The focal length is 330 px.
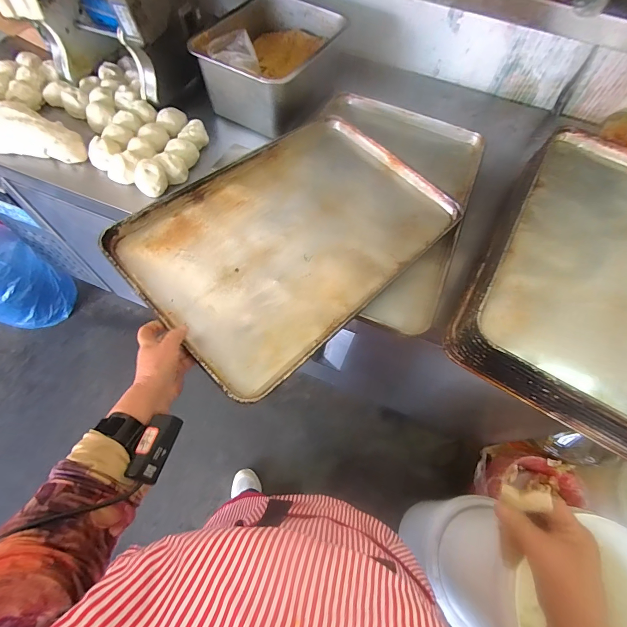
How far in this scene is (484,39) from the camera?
0.890 meters

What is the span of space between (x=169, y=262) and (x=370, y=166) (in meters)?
0.493

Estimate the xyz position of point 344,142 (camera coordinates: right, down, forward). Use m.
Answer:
(0.072, -0.399, 0.779)

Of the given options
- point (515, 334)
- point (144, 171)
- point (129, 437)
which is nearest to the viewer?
point (129, 437)

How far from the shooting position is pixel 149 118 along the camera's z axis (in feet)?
2.585

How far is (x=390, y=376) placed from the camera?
133.2 cm

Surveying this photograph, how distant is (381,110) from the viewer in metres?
0.852

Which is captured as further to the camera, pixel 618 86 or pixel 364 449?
pixel 364 449

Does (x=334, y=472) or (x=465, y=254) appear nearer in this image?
(x=465, y=254)

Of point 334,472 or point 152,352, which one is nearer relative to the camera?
point 152,352

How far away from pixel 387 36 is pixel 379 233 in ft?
2.327

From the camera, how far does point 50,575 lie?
0.258 m

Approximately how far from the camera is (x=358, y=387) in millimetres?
1353

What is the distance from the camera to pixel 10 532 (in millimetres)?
294

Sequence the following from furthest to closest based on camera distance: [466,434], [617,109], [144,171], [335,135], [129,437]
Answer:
1. [466,434]
2. [617,109]
3. [335,135]
4. [144,171]
5. [129,437]

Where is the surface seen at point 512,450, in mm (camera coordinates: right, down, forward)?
(628, 433, 1053)

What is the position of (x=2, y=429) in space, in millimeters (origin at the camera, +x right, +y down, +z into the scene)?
(-1200, 446, 1286)

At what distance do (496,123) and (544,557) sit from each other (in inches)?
39.46

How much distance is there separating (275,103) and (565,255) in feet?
2.150

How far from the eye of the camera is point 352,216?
0.692 meters

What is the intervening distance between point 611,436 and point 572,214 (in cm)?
39.9

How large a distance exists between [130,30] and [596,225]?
0.976 metres

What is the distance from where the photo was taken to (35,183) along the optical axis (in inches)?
33.84
